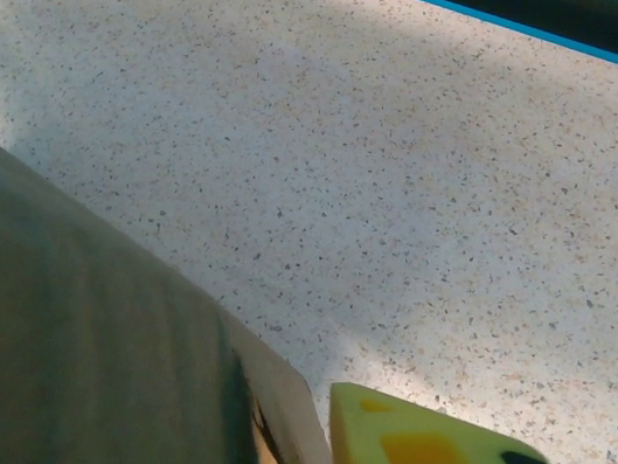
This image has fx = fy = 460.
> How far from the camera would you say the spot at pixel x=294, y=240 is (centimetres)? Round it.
Around 29 centimeters.
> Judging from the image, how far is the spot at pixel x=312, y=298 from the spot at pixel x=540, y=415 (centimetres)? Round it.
Around 14 centimeters.
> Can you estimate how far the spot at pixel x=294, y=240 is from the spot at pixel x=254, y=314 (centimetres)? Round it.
Around 5 centimeters.
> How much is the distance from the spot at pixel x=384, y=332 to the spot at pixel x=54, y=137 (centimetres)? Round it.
Around 27 centimeters.
